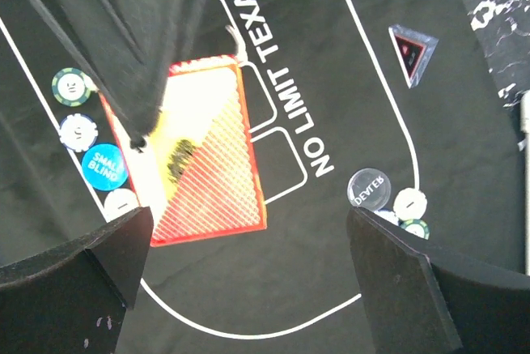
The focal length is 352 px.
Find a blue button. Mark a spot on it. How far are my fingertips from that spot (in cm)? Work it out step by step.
Where the fingertips would meet: at (249, 212), depth ≈ 14.9 cm
Blue button: at (103, 167), depth ≈ 37.2 cm
Ahead = object depth - fingertip depth = 37.2 - 14.9 = 22.3 cm
Right of the fingertips ≈ -15.8 cm
Down from the fingertips ≈ -2.0 cm
Distance = sqrt(ahead^2 + right^2 + down^2) = sqrt(22.3^2 + (-15.8)^2 + (-2.0)^2) = 27.4 cm
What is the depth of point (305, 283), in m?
0.406
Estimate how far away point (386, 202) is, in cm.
40.4
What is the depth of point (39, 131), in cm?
36.9
